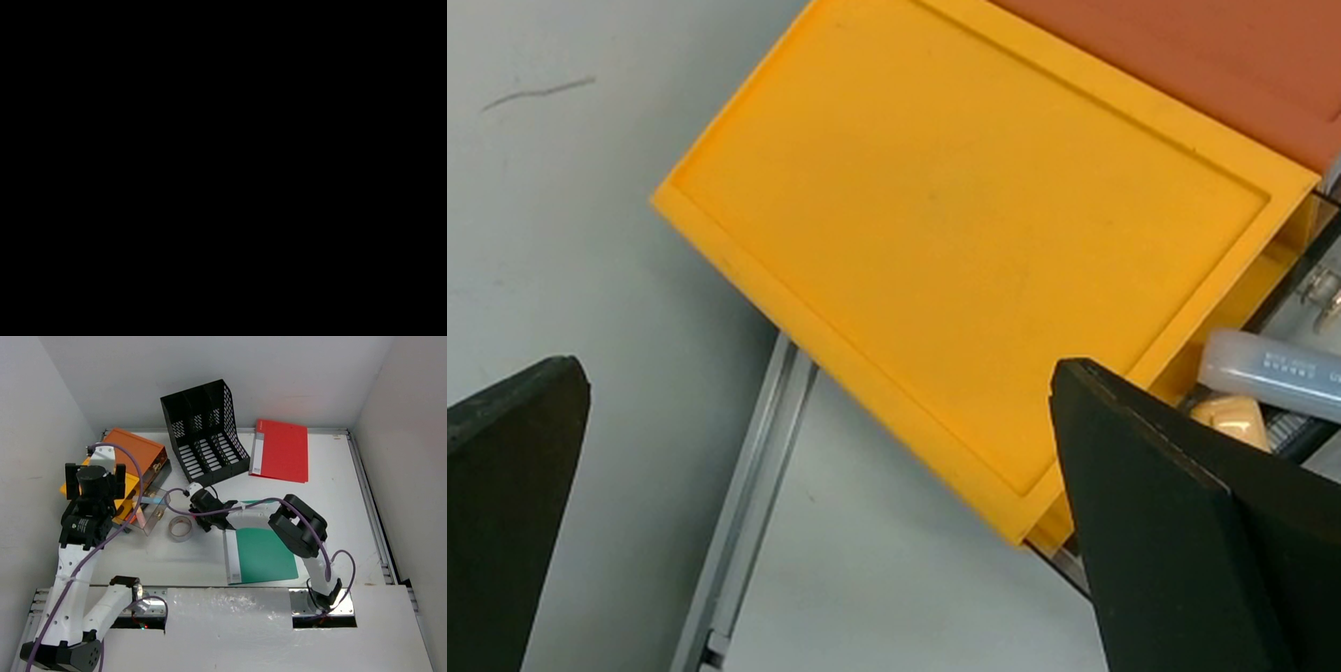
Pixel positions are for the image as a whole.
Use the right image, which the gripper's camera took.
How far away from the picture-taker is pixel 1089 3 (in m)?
0.330

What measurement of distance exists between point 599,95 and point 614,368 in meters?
0.169

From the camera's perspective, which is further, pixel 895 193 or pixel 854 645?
pixel 854 645

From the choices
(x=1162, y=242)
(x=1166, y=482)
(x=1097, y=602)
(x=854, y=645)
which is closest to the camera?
(x=1166, y=482)

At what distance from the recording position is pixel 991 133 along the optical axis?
332 millimetres

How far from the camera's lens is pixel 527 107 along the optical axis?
423mm

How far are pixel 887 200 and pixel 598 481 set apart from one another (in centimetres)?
30.1

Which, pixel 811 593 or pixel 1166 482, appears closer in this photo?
pixel 1166 482

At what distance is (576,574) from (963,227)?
0.360 meters

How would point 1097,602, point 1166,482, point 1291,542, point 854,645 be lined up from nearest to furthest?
point 1291,542 < point 1166,482 < point 1097,602 < point 854,645

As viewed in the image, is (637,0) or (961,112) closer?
(961,112)

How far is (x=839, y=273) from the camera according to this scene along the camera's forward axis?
340 millimetres

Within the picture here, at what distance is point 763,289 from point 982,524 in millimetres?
184

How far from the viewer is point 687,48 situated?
518 mm

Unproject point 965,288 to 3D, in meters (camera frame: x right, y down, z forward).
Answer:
(0.027, -0.019, 0.319)

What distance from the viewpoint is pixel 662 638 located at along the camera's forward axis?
0.615 metres

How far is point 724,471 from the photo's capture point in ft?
2.116

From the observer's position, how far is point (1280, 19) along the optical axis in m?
0.300

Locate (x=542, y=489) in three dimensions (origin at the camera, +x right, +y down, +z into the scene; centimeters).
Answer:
(-5.5, 2.4, 12.9)

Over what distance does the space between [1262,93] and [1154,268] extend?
7.4 centimetres

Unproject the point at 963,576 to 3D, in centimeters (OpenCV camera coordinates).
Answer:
(3.6, 12.4, 44.4)

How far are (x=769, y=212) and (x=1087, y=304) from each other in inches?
5.65

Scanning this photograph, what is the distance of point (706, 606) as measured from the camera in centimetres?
53.9
